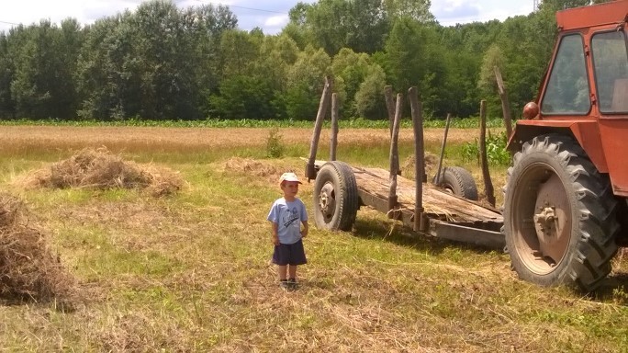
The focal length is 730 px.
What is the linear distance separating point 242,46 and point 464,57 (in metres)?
22.7

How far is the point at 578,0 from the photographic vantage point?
65438mm

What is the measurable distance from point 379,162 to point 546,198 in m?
14.9

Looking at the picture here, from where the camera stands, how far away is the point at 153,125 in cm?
5041

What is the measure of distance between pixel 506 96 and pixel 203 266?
4878 millimetres

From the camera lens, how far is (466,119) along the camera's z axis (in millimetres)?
57375

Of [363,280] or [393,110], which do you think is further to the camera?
[393,110]

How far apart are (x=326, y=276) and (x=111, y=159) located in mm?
8342

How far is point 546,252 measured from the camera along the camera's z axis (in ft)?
21.4

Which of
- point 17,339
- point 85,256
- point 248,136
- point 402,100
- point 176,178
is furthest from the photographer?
point 248,136

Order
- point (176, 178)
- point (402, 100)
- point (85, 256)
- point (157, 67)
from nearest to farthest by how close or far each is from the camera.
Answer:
point (85, 256)
point (402, 100)
point (176, 178)
point (157, 67)

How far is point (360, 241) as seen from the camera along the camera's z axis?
913 cm

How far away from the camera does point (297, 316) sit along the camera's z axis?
18.1ft

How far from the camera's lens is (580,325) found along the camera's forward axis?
5418 mm

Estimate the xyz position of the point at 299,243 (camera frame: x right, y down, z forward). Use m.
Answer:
(-0.13, 0.61, 6.69)

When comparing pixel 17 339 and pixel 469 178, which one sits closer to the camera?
pixel 17 339

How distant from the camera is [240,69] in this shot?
7544 cm

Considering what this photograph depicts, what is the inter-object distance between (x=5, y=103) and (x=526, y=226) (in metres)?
64.4

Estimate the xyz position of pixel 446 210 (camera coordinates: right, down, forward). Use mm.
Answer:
(1516, 383, 8328)

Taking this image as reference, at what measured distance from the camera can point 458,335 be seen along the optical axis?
515 centimetres

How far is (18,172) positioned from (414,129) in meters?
12.2

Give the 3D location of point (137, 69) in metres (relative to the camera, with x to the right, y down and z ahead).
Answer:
(-14.52, -8.79, 59.91)
